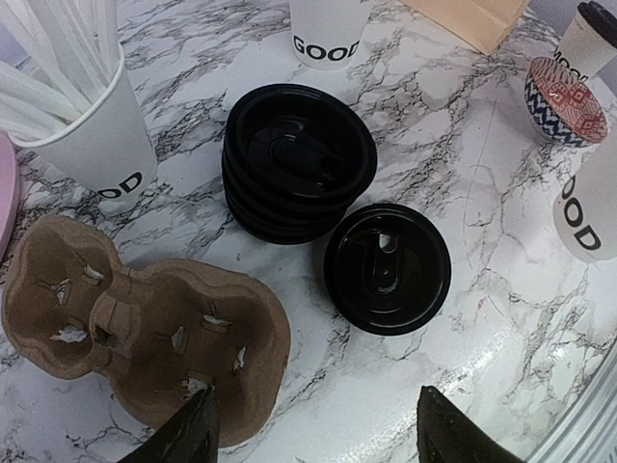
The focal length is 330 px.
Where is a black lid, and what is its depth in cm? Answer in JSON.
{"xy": [387, 262], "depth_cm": 22.9}
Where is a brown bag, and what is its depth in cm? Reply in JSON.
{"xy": [483, 23], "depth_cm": 30.2}
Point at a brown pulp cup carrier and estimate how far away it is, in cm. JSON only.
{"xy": [176, 327], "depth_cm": 20.6}
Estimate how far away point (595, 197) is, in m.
0.143
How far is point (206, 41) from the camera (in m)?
0.299
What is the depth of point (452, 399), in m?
0.208
